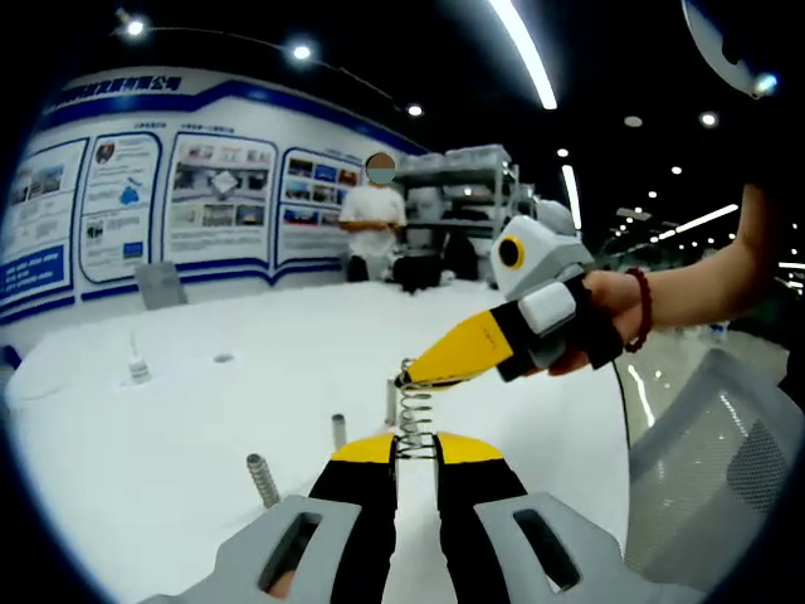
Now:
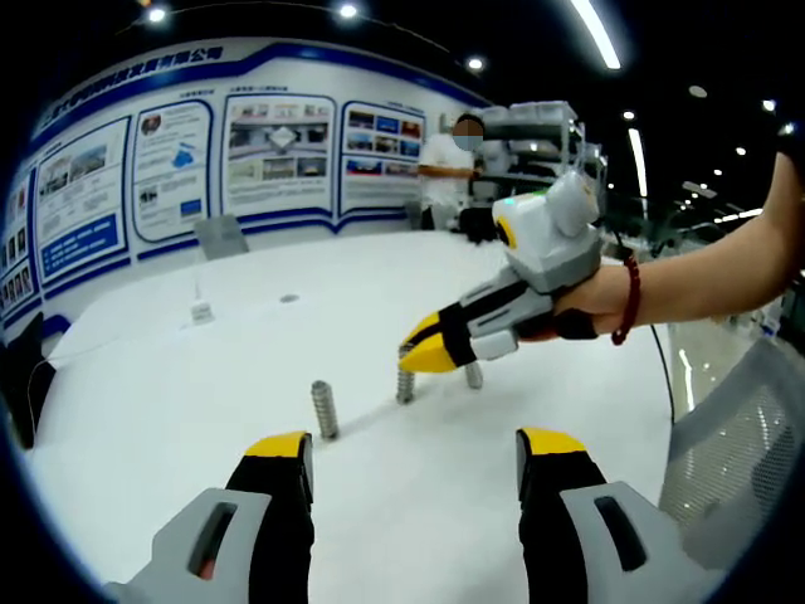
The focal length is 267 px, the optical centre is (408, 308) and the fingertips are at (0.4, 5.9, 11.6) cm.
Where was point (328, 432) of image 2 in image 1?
[270, 501]
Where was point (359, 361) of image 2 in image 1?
[293, 428]
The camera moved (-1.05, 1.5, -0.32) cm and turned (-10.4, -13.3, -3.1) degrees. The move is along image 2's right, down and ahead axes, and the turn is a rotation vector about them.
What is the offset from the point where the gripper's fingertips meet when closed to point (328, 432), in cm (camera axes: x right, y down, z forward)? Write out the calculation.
Match in image 1: (270, 501)
Lens distortion: too large to triangulate
Estimated depth ≈ 19.5 cm
Right of the camera ≈ -6.6 cm
Down from the camera ≈ 10.2 cm
From the fingertips = (right, down, depth) − fingertips = (-6.6, 10.2, 19.5) − (0.4, 5.9, 11.6) = (-7.0, 4.3, 7.9) cm
Would closing now pinch that exact spot? no
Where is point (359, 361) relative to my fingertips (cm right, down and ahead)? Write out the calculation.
Match in image 1: (293, 428)
Lens distortion: too large to triangulate
Estimated depth ≈ 30.8 cm
Right of the camera ≈ -5.9 cm
Down from the camera ≈ 6.4 cm
From the fingertips = (right, down, depth) − fingertips = (-5.9, 6.4, 30.8) − (0.4, 5.9, 11.6) = (-6.3, 0.5, 19.2) cm
Would closing now pinch that exact spot? no
